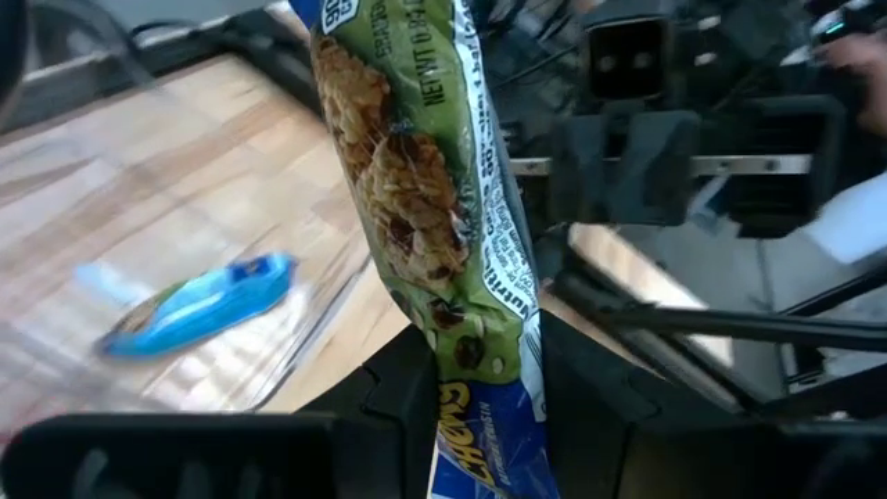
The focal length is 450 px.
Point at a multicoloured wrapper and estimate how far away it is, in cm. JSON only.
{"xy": [395, 47], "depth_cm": 7.3}
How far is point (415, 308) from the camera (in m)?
0.09
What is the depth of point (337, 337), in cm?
35.2
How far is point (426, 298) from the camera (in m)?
0.09
